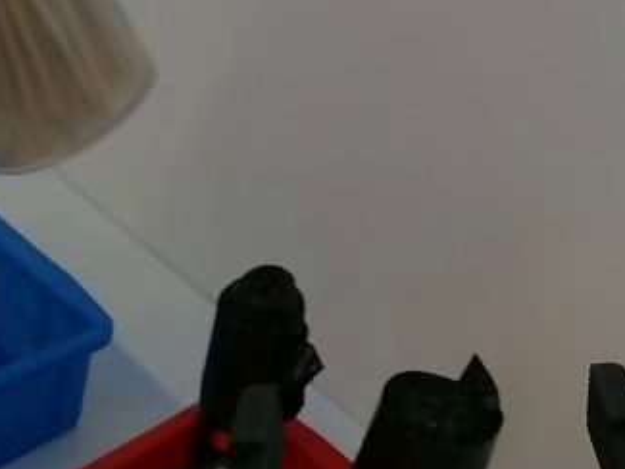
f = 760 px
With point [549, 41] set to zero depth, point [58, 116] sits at -16.6cm.
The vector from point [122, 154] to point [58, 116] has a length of 43.4cm.
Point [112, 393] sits 48.5cm from the camera.
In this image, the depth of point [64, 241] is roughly 59.8cm.
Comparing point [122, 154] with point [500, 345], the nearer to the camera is point [500, 345].
